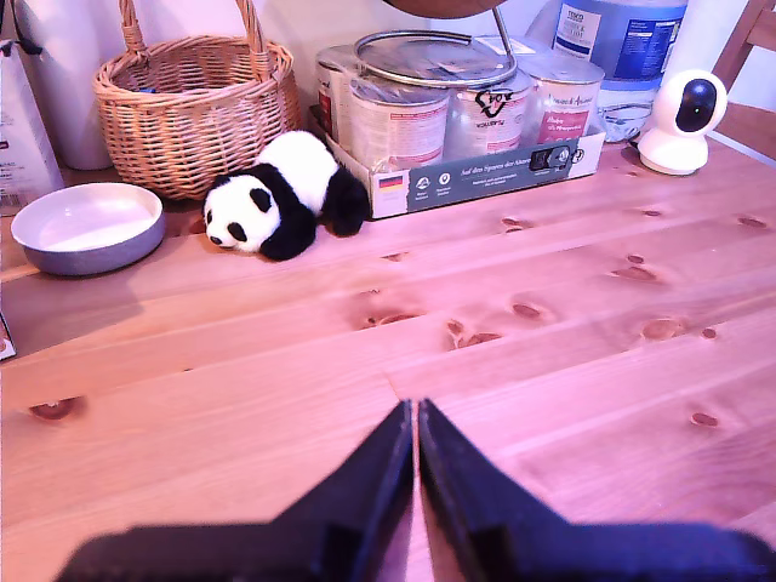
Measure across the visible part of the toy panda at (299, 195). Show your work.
Real span ≈ 14.5 cm
Opposite edges: (223, 248), (342, 167)
Span in pixels = √((342 - 223)² + (248 - 167)²) = 144 px
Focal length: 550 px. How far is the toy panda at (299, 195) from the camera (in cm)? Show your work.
Depth = focal length · real span / span in pixels = 550 · 14.5 / 144 = 55.4 cm
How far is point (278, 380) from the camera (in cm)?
39.5
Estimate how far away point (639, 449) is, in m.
0.36
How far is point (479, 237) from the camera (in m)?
0.56
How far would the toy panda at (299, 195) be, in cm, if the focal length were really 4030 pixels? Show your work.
Depth = focal length · real span / span in pixels = 4030 · 14.5 / 144 = 405.8 cm
